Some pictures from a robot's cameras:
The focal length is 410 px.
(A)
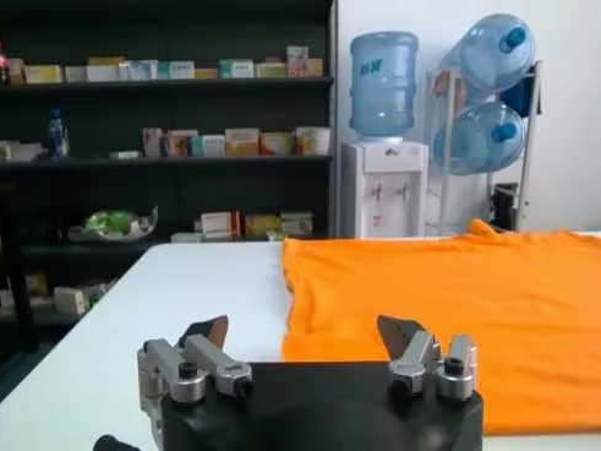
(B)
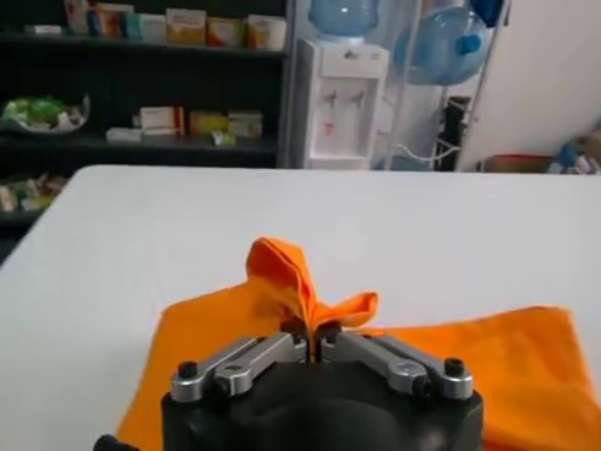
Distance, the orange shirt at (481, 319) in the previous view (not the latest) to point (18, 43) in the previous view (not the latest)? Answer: 2.10m.
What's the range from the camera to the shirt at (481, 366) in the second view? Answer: 0.32m.
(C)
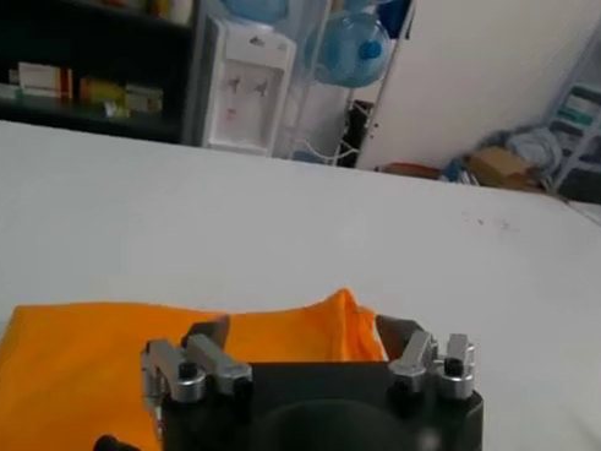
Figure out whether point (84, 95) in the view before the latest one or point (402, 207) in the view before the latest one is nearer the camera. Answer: Point (402, 207) in the view before the latest one.
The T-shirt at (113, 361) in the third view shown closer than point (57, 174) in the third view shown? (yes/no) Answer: Yes.
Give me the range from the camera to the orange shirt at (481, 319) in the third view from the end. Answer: 0.44m.
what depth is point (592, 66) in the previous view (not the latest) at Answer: 2.05m.
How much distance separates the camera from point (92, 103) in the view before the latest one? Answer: 1.72m.
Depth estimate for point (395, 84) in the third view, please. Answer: 2.07m.
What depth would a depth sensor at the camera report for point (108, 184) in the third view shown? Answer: 0.47m.
